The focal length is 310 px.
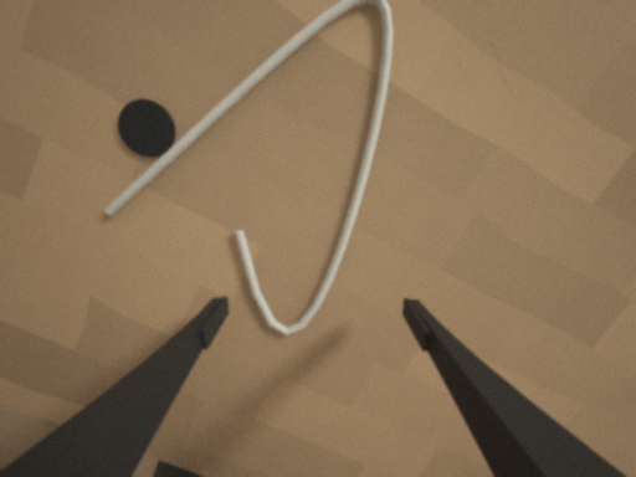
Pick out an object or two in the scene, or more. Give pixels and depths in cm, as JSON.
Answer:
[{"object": "coin", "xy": [147, 128], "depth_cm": 13.6}]

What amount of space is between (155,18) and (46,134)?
0.07 metres

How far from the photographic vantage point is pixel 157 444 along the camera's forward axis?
0.579ft

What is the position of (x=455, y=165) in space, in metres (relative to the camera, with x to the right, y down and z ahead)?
(0.066, -0.035, 0.148)

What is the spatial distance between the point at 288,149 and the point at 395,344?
0.12 m

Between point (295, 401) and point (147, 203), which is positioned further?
point (295, 401)

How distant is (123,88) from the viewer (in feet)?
0.44

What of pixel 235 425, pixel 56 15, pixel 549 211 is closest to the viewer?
pixel 56 15

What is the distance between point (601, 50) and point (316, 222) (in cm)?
15.1

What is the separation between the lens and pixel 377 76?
138 mm

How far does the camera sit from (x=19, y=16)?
0.13m

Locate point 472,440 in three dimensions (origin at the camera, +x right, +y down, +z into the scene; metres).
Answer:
(0.094, 0.122, 0.186)

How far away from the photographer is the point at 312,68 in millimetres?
136

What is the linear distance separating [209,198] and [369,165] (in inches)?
3.03

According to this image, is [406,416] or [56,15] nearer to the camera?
[56,15]

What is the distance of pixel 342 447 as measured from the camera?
0.601ft

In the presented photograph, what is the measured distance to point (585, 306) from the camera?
0.17 meters

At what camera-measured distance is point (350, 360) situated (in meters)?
0.17
